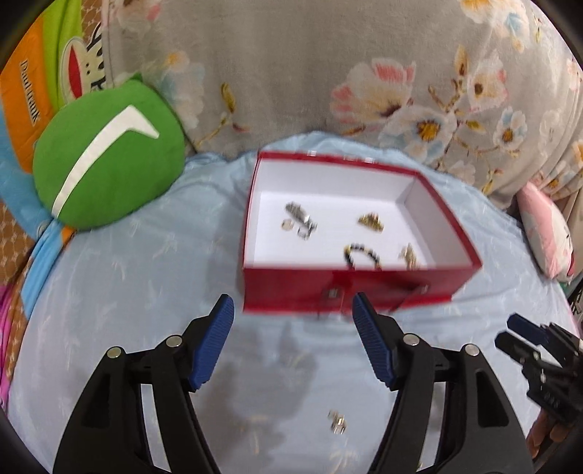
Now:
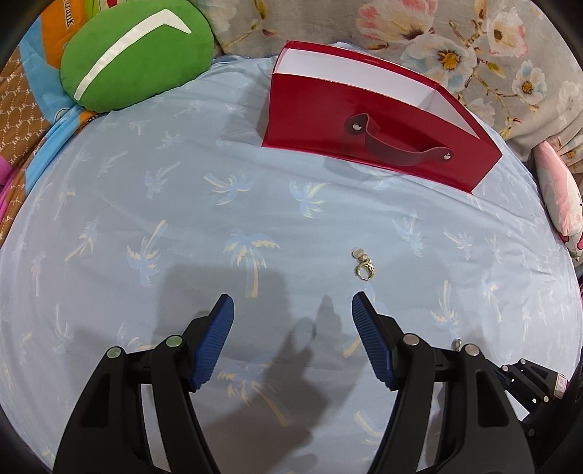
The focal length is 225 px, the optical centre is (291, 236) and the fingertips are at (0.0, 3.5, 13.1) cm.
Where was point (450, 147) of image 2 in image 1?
[427, 280]
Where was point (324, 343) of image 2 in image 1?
out of view
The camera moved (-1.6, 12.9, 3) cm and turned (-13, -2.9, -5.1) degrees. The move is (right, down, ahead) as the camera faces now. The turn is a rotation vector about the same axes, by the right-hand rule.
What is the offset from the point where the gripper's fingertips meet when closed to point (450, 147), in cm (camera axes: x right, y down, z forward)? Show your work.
Same point in image 1: (427, 280)
Lens distortion: too large to triangulate
Depth by eye ≈ 21.1 cm
Right of the camera ≈ 19.7 cm
Down from the camera ≈ -11.1 cm
From the fingertips = (right, down, depth) - fingertips = (19.7, -11.1, 21.1) - (0.0, 3.5, 13.1) = (19.7, -14.6, 8.0) cm
Between the fingers? no
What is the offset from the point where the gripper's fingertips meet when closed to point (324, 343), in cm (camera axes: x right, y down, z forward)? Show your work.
Same point in image 1: out of view, so can't triangulate
Depth by eye ≈ 14.0 cm
Right of the camera ≈ 2.2 cm
Down from the camera ≈ 7.3 cm
From the fingertips = (right, down, depth) - fingertips = (2.2, 7.3, 14.0) - (0.0, 3.5, 13.1) = (2.2, 3.8, 0.9) cm
Between the fingers? no
